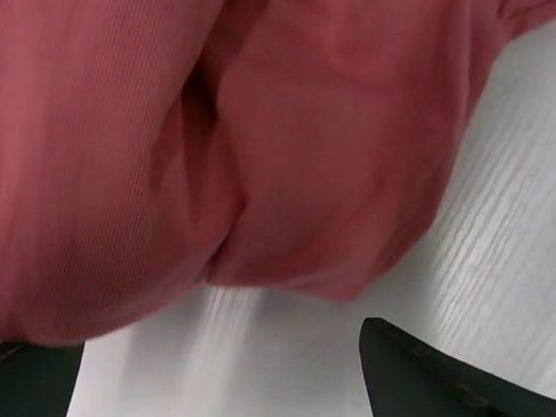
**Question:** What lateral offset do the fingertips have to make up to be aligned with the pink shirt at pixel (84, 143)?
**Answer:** 2.5 cm left

